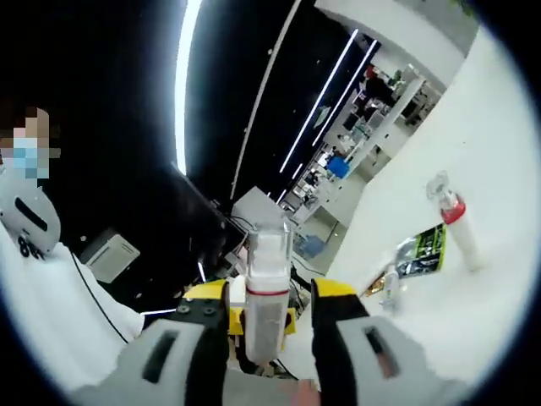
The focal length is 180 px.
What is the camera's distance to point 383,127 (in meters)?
2.153

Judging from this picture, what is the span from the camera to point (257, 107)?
115.49 inches

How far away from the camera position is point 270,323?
0.095 m

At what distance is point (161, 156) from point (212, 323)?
2.544 meters

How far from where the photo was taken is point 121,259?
6.931ft

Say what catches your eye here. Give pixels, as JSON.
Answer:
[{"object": "green packet", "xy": [421, 249]}, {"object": "red-collared bottle", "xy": [455, 224]}, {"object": "table", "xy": [473, 169]}]

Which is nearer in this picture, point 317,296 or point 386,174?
point 317,296

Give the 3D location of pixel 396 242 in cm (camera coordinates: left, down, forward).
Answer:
(-35.0, 11.0, 38.4)

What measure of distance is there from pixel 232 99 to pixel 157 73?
1.340 meters

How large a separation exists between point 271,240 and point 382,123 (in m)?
3.372

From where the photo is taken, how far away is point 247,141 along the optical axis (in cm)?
361.5

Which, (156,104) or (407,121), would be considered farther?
(407,121)

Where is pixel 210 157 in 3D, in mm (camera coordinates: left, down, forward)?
(1074, -821, 3098)

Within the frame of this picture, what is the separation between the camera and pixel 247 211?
16.426 ft

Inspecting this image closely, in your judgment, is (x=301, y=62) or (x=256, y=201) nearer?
(x=301, y=62)

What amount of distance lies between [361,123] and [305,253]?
381.9 centimetres

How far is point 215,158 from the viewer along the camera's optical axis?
3241 millimetres

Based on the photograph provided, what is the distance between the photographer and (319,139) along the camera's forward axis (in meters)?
5.746
